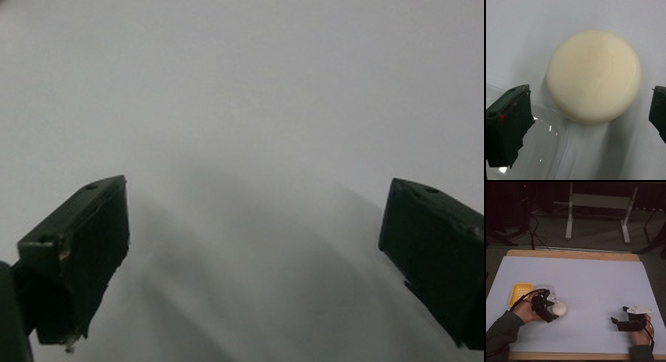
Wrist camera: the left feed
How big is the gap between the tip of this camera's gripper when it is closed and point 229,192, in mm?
34

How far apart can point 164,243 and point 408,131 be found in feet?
0.427

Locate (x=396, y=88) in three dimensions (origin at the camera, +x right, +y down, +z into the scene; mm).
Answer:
(85, -51, 185)

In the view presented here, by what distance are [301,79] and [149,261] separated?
0.127 m

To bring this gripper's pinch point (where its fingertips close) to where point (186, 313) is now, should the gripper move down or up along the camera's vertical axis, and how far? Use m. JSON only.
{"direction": "down", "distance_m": 0.042}

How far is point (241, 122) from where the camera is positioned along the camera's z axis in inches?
6.58

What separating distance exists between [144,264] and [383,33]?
0.198 m

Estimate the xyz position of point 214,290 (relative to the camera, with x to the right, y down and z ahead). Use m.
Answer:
(-0.011, 0.041, 0.124)

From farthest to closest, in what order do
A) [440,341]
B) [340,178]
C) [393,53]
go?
[393,53] → [340,178] → [440,341]

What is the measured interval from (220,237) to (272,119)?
69 millimetres

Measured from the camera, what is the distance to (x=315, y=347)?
0.379 feet

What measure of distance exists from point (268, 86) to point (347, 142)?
0.173 ft

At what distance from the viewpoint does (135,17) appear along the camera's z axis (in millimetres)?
213

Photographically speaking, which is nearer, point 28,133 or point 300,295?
point 300,295

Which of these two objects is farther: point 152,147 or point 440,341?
point 152,147

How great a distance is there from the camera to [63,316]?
66 mm

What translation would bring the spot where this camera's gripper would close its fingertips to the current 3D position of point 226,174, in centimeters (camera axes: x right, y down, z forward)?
(-0.9, -1.0, 3.8)

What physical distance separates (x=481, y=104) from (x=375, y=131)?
6.4 cm

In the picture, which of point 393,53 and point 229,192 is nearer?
point 229,192

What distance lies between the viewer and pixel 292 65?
0.192 metres

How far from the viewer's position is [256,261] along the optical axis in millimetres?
130

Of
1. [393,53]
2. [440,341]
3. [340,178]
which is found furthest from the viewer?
[393,53]

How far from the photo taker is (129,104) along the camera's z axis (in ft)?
0.560

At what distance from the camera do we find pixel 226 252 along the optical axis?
5.17 inches

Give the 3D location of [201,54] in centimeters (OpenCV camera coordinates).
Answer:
(-2.4, -7.5, 19.4)

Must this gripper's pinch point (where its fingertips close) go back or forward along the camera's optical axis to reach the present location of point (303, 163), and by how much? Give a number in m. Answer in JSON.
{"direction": "forward", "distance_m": 0.042}

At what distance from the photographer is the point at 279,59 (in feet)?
0.638
